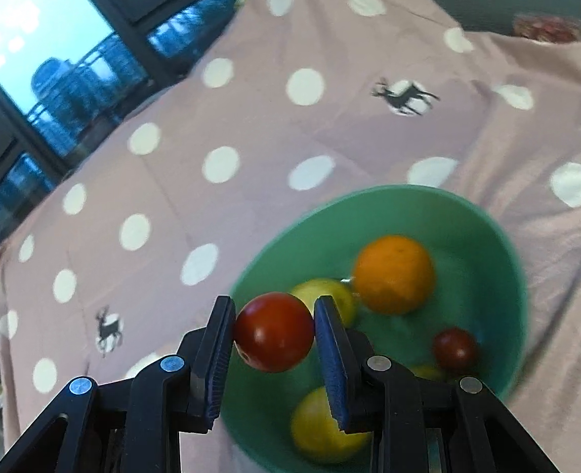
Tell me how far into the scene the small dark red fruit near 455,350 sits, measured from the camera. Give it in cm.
16.9 centimeters

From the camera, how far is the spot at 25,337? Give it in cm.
43.9 centimeters

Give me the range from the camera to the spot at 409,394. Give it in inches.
2.5 inches

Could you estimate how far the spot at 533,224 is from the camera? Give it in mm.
210 millimeters

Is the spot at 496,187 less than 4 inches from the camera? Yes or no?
no

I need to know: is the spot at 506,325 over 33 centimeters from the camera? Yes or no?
no

